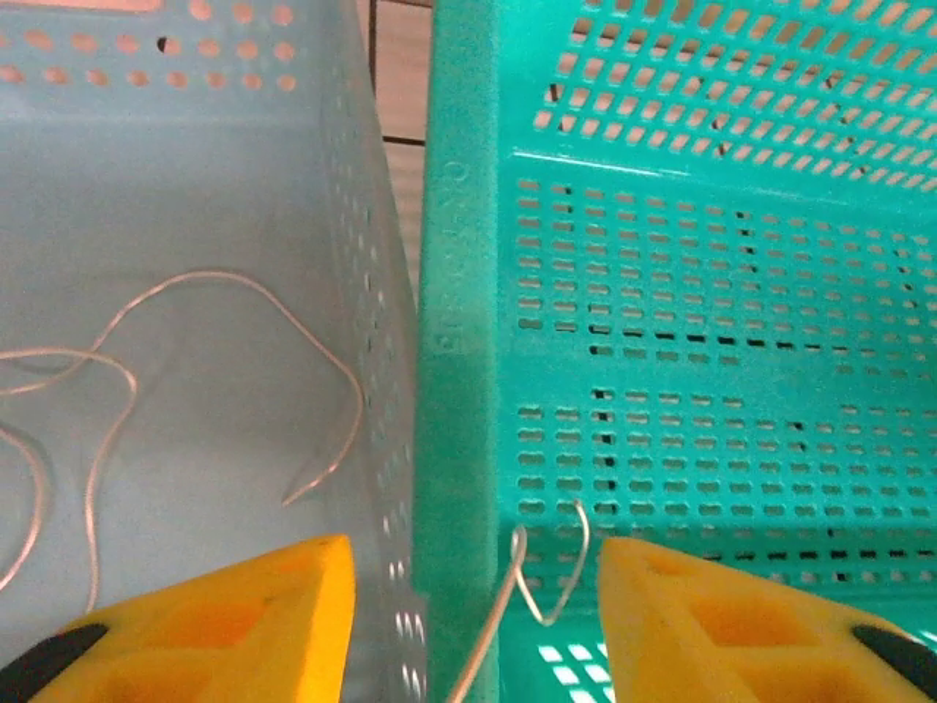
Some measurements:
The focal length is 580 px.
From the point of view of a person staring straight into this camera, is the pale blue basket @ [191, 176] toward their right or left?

right

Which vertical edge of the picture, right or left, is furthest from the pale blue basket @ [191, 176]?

right

